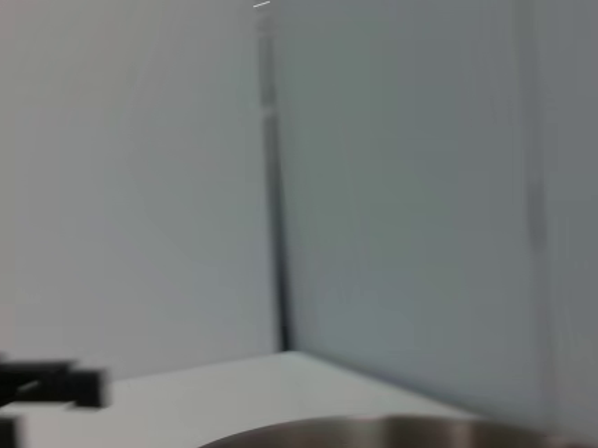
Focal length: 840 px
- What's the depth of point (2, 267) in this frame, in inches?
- 31.5 in
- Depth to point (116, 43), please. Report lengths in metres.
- 0.846 m
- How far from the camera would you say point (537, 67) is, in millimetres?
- 654 mm
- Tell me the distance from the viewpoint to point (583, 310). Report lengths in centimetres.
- 64.8 cm
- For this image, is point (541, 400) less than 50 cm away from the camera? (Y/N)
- N
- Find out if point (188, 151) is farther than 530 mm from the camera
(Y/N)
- Y
